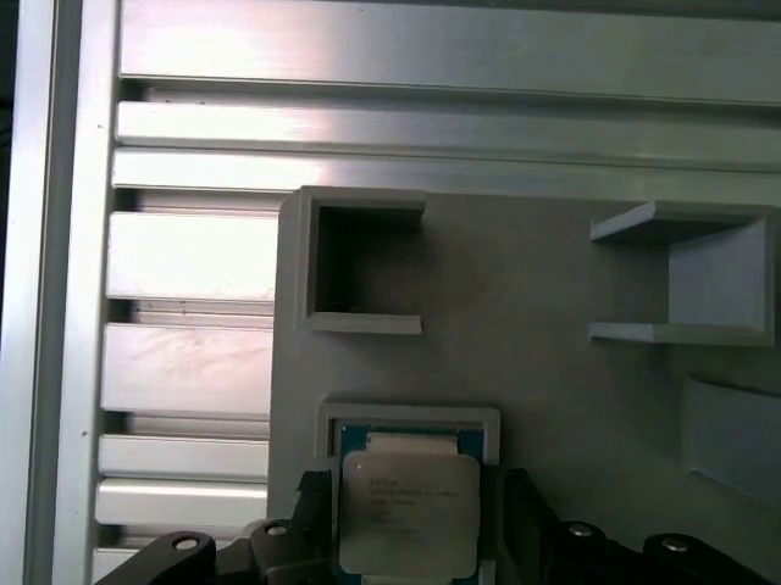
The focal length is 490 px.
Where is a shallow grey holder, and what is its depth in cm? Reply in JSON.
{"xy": [720, 244], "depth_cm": 14.1}
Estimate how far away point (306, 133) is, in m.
0.17
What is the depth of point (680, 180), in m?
0.17
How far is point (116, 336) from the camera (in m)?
0.17
